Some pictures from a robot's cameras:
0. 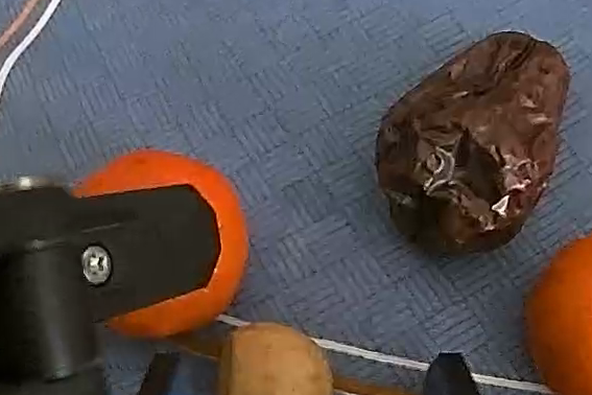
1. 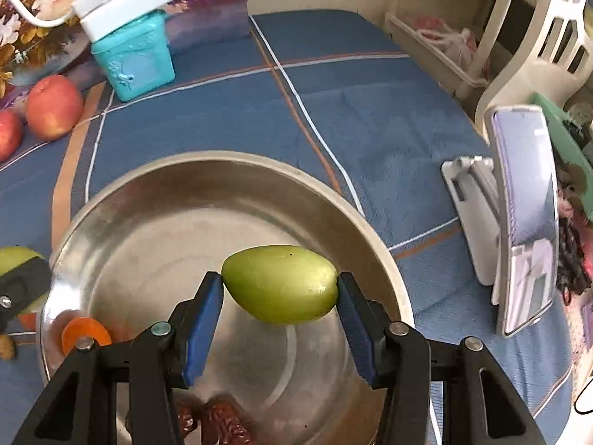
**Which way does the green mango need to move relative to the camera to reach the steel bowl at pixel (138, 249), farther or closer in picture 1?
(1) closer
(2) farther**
2

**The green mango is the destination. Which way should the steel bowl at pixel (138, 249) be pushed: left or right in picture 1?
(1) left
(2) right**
2

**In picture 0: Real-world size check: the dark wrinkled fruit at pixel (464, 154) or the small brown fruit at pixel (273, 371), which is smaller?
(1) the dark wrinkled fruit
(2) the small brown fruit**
2

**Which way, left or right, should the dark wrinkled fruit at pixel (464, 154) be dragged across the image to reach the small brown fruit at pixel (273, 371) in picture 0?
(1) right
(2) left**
2

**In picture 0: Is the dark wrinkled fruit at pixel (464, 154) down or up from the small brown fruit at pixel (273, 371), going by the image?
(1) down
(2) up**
2

